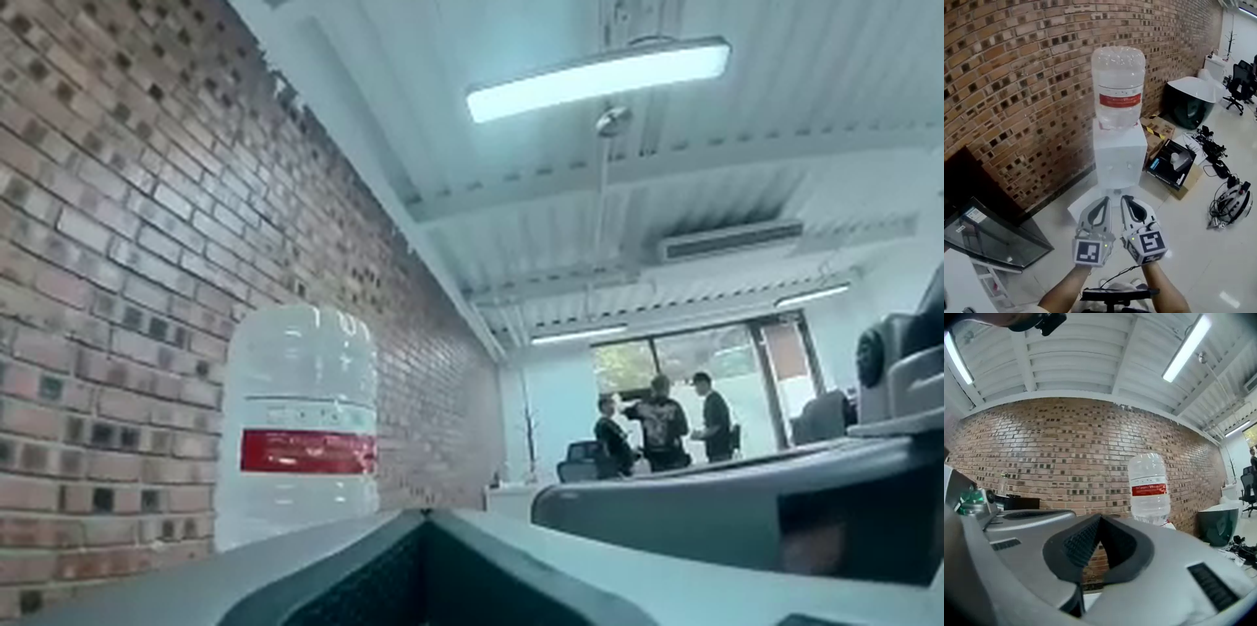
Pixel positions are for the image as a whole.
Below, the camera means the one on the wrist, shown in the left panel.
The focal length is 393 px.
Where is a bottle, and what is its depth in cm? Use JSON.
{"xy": [304, 426], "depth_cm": 48.2}
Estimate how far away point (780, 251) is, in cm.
298.3
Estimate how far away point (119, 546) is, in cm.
53.8
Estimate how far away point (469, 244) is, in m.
3.338
